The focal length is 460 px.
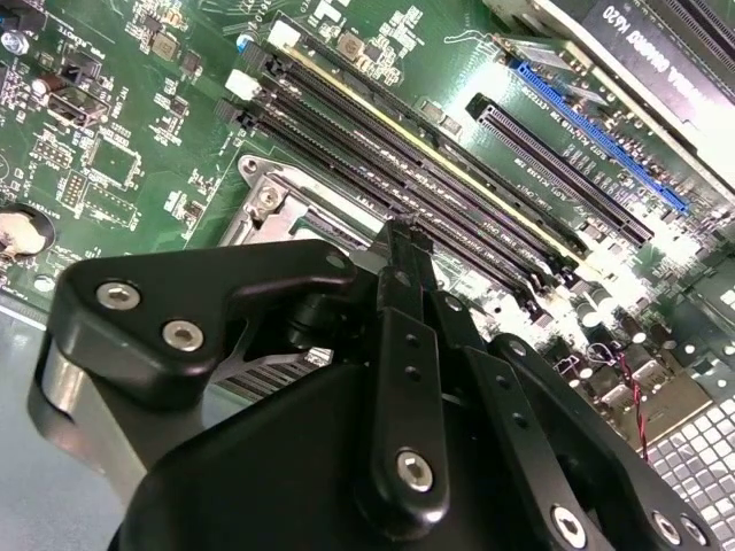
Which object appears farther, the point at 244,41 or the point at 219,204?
the point at 219,204

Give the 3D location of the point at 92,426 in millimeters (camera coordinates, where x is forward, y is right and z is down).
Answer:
(71, -43, 24)

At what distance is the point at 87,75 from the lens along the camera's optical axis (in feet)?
0.523

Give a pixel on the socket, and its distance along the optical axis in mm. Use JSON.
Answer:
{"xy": [273, 206], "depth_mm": 178}

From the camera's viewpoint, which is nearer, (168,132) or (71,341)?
(71,341)

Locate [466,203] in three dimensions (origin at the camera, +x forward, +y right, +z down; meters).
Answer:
(0.180, 0.040, -0.027)

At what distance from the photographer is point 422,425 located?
7.4cm

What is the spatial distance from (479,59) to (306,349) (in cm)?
11.8

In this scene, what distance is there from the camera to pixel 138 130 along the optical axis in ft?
0.559

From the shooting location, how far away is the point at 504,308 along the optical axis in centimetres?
21.1

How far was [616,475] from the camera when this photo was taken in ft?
0.284

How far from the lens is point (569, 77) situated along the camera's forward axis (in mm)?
115

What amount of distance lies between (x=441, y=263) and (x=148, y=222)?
125 millimetres

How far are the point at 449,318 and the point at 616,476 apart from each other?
0.050 m

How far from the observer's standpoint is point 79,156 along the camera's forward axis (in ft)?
0.576

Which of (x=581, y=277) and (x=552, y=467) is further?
(x=581, y=277)

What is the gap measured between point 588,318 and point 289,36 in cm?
16.7

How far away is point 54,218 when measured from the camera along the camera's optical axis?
0.189 metres
